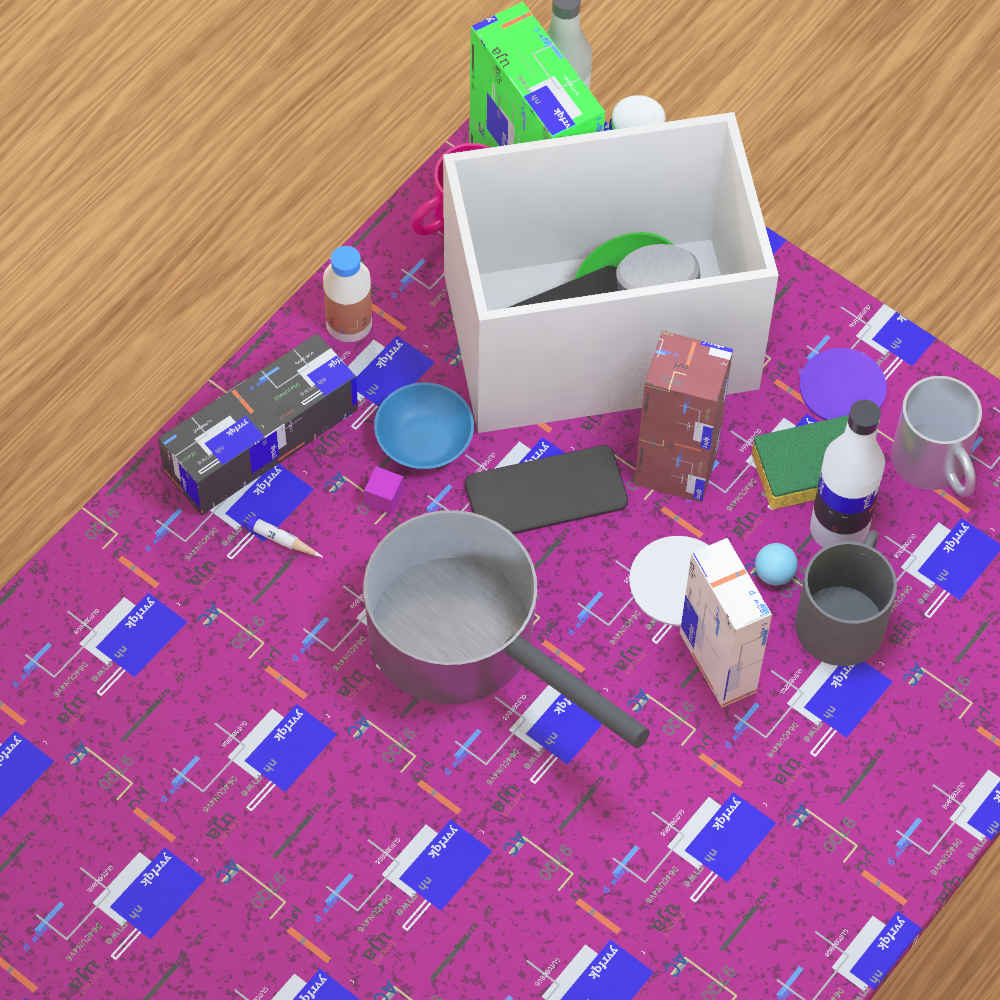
- the box seen at (682, 415) depth: 3.1 m.
- the coaster seen at (841, 382) z-depth: 3.3 m.
- real distance the box seen at (682, 415) to the coaster seen at (841, 382): 0.3 m.
- distance the bowl seen at (424, 425) to the block seen at (383, 490): 0.1 m.
- pixel (25, 926) to pixel (643, 157) dist: 1.0 m.
- depth at pixel (25, 926): 3.0 m.
